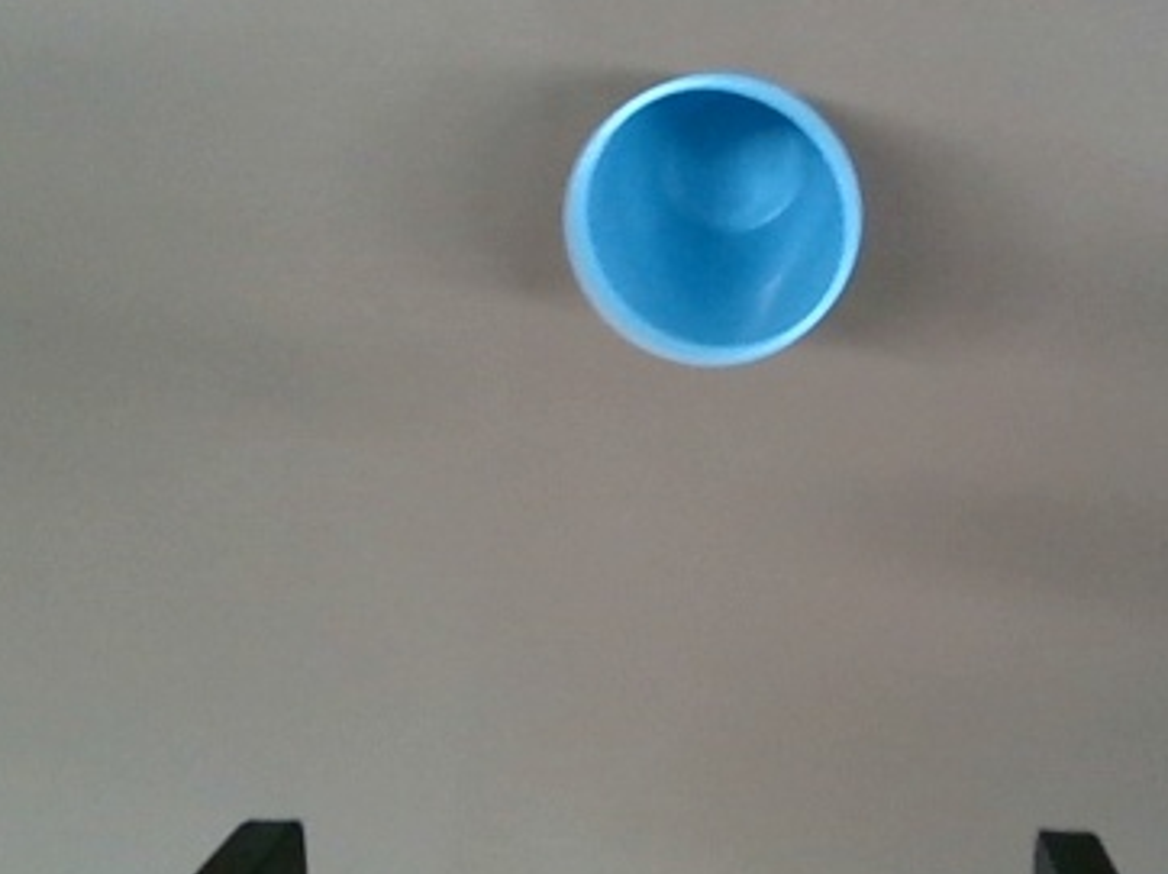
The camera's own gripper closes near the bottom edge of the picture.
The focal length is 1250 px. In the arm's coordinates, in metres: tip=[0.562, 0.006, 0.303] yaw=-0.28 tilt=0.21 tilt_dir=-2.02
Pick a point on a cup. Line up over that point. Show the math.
Cup: pixel (714, 217)
Going straight down, the gripper lands at: (752, 300)
Error right in the image ≈ -0.013 m
Error up in the image ≈ 0.030 m
Image right, in the arm's axes = (cos(yaw), sin(yaw)) = (cos(-0.28), sin(-0.28)) = (0.961, -0.276)
Image up, in the arm's axes = (-sin(yaw), cos(yaw)) = (0.276, 0.961)
Move = error right × image right + error up × image up = -0.013 × (0.961, -0.276) + 0.030 × (0.276, 0.961) = (-0.004, 0.032) m
New position = tip + move = (0.562, 0.006) + (-0.004, 0.032) = (0.558, 0.038) m
Distance to move = √((-0.004)² + 0.032²) = 0.032 m
Lined up before moving (within 0.02 m)? 0.032 ≥ 0.02, so no
